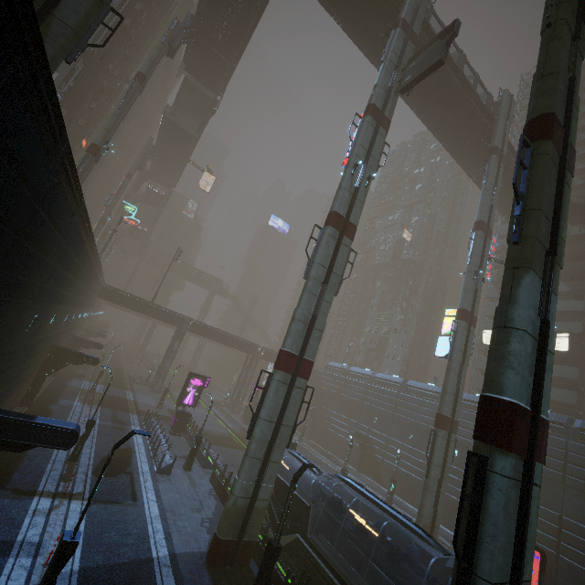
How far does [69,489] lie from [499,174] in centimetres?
4200

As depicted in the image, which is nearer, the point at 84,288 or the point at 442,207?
the point at 84,288

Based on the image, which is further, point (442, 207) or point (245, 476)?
point (442, 207)

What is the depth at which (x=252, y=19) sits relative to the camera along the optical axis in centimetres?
3064

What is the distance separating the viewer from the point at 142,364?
6856cm

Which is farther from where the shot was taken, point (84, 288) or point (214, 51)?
point (214, 51)

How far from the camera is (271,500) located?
58.2 ft

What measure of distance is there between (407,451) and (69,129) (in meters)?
54.8

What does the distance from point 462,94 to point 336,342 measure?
188ft

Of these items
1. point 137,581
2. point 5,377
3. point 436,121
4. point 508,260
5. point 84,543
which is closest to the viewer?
point 508,260

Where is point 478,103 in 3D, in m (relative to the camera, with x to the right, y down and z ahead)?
(19.84, -20.14, 31.20)

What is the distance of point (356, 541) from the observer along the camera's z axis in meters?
12.7

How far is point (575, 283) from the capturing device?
131 ft

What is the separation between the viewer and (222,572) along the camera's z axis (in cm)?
1317

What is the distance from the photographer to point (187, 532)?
15047 mm

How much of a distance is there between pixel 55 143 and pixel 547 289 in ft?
46.9

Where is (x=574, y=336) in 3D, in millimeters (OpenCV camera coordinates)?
(37297, 5864, 38688)

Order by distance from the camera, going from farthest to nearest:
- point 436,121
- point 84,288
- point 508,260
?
1. point 436,121
2. point 84,288
3. point 508,260

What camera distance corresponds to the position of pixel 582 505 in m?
23.8

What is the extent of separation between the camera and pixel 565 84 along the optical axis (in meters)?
9.87

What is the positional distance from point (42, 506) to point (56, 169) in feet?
48.1

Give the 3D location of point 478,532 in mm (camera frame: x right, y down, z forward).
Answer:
(3985, 5140, 6266)

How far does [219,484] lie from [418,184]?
8006 centimetres
